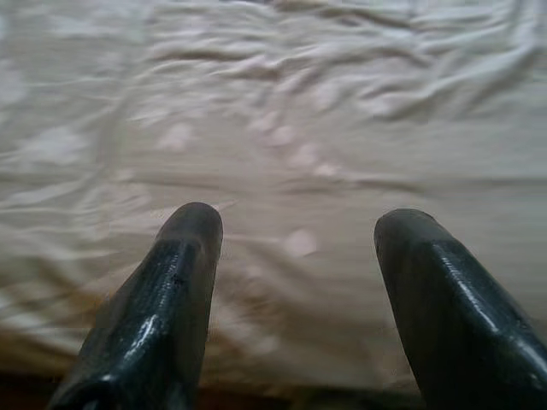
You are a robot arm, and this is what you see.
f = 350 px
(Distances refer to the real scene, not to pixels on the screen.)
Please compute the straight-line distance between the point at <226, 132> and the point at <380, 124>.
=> ~5.4 in
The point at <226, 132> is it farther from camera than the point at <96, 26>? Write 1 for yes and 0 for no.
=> 0
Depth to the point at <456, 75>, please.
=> ~12.9 in
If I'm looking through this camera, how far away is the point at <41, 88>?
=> ~12.5 in
